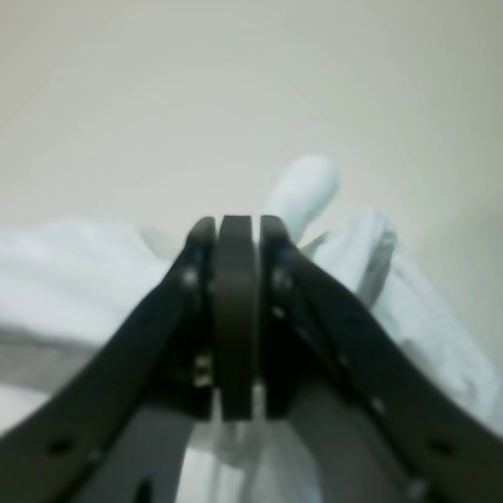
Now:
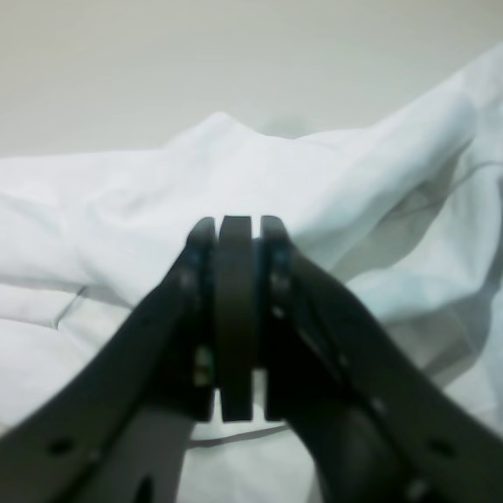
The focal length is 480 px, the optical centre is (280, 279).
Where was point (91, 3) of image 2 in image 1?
out of view
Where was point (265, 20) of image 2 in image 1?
[171, 181]
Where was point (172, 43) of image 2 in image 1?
[71, 177]
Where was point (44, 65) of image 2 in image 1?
out of view
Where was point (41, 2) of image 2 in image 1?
out of view
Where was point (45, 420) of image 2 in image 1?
on the gripper
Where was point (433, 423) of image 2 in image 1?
on the gripper
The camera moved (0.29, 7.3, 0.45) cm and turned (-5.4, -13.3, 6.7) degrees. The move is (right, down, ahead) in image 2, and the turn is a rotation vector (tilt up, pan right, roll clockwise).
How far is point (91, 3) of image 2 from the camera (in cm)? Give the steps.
In image 1: out of view, so can't triangulate
Depth ≈ 34.7 cm
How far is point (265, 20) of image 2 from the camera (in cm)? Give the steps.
In image 1: (171, 181)
Lens distortion: small
Corrected for the turn = (171, 181) rotated by (5.4, 13.3, -6.7) degrees = (270, 143)
Disparity in y = 143 - 20 = 123 px
Pixels from centre = 143 - 279 = -136 px
Depth = (focal length × move down - pixels from centre × move ahead) / disparity = (480 × 7.3 - (-136) × 0.45) / 123 = (3504 - (-61.2)) / 123 = 3565.2 / 123 = 29.0 cm
